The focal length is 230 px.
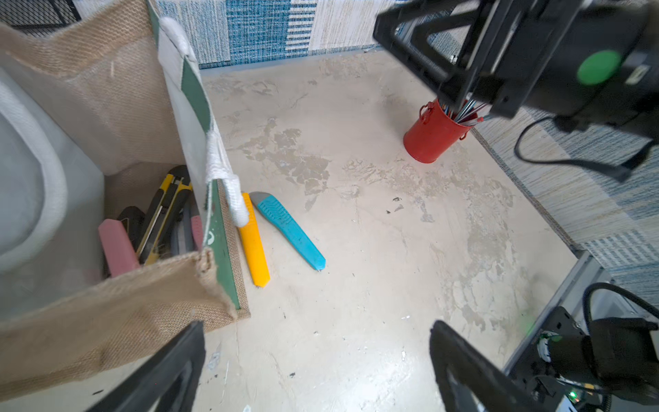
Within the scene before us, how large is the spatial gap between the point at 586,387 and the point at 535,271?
0.196 meters

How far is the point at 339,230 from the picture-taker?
1.328 ft

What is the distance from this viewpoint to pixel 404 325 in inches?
14.37

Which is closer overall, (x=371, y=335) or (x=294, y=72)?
(x=371, y=335)

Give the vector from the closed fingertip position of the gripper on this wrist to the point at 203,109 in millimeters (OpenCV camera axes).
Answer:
(-88, -116, 81)

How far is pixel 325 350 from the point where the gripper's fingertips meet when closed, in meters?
0.270

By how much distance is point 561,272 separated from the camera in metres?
0.501

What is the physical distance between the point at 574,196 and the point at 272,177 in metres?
0.712

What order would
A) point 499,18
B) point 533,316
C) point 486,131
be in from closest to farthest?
point 499,18
point 533,316
point 486,131

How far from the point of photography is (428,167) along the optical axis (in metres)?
0.535

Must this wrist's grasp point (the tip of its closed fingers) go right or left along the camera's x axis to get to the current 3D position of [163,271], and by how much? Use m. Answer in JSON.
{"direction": "left", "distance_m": 0.071}

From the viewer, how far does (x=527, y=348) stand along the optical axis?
0.401m

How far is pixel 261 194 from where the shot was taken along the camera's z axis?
1.257ft

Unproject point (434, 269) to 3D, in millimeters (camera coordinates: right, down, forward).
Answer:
(214, 119, 424)

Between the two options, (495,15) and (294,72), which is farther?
(294,72)

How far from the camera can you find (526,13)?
0.118 meters

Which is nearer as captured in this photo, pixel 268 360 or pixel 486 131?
pixel 268 360

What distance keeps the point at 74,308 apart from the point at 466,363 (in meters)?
0.156

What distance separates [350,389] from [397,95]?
0.614m

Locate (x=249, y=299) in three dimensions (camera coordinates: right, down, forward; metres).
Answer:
(-0.097, 0.131, 0.322)

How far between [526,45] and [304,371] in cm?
36.6

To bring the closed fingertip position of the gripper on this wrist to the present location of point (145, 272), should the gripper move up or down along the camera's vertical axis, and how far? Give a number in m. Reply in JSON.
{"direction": "up", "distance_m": 0.021}

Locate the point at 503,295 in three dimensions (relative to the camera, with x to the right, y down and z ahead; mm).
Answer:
(352, 171, 437)

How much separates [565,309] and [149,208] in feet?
2.451

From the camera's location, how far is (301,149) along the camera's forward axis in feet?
1.485

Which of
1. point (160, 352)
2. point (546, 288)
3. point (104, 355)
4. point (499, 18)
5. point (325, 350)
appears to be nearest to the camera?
point (160, 352)

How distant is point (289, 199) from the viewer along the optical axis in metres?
0.401
